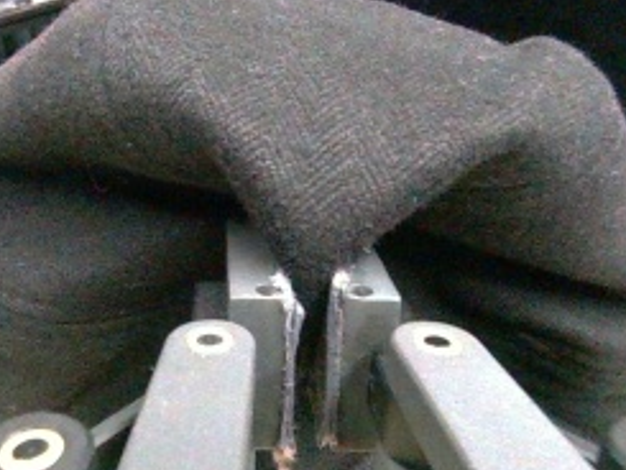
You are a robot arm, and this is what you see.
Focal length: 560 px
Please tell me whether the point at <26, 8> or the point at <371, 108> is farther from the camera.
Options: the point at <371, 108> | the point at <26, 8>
the point at <26, 8>
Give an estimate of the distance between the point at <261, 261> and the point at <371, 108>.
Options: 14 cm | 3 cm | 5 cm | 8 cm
3 cm
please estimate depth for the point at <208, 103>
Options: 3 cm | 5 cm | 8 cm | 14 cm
8 cm
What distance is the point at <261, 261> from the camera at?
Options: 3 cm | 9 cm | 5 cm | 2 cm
9 cm
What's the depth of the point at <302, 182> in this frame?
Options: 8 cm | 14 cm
8 cm
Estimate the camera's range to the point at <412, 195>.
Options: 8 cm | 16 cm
8 cm
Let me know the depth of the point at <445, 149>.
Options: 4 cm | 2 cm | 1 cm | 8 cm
8 cm
